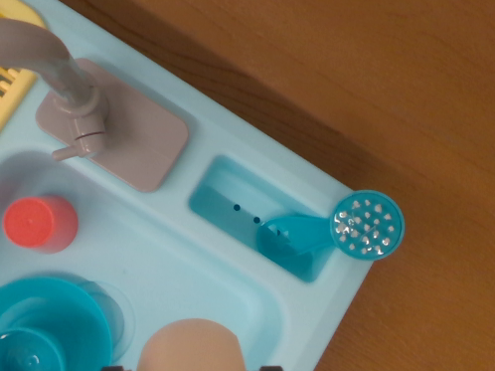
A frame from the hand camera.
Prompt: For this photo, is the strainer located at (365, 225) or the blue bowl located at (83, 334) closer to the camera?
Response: The strainer.

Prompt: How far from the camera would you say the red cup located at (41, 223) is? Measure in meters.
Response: About 0.37m.

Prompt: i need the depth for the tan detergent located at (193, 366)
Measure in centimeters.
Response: About 14cm.

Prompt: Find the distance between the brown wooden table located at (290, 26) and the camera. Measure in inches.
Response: About 19in.

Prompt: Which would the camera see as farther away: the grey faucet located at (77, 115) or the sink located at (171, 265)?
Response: The sink.

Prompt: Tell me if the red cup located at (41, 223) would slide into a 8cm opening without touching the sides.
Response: Yep.

